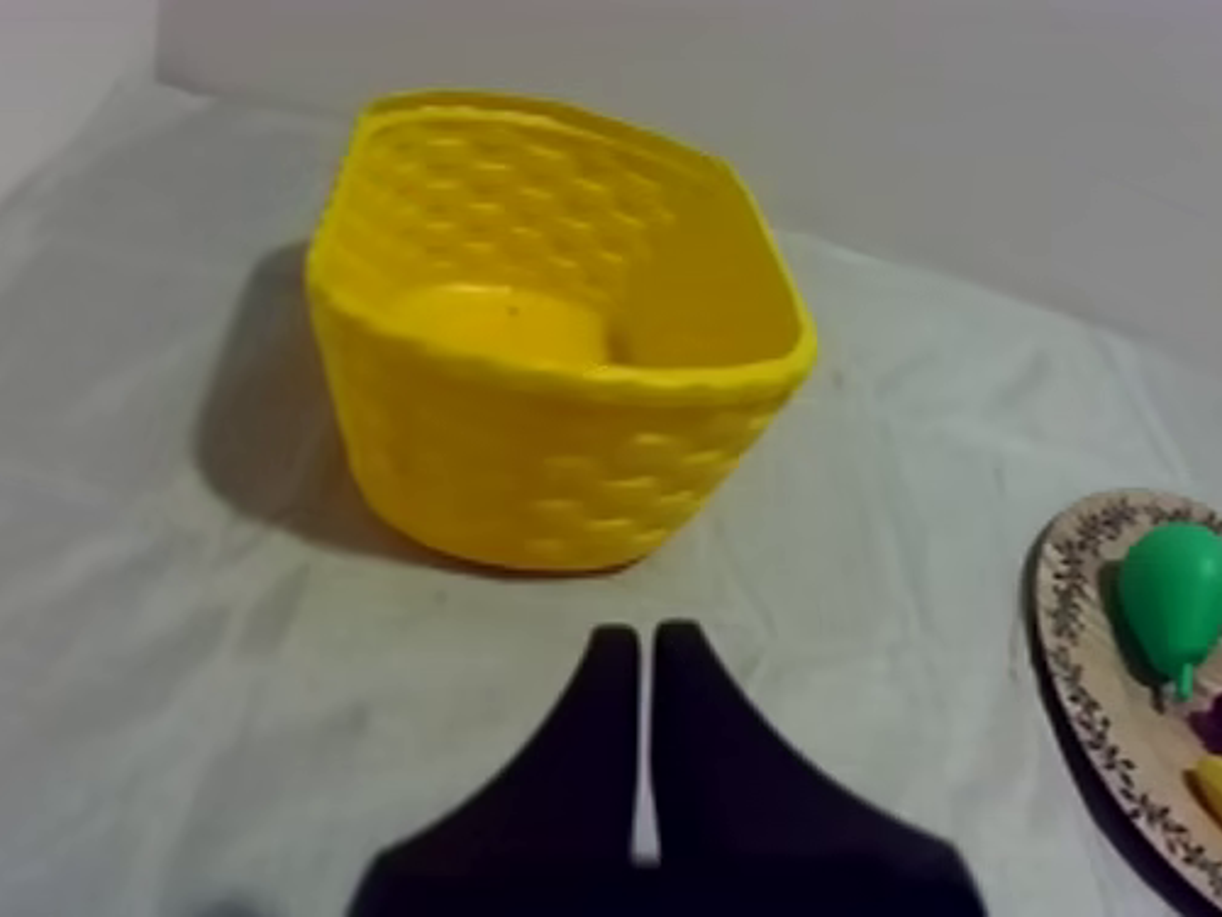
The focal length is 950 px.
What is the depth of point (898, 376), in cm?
57.5
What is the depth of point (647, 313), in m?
0.505
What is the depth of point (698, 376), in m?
0.311
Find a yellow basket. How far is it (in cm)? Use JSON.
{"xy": [506, 415], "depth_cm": 30.6}
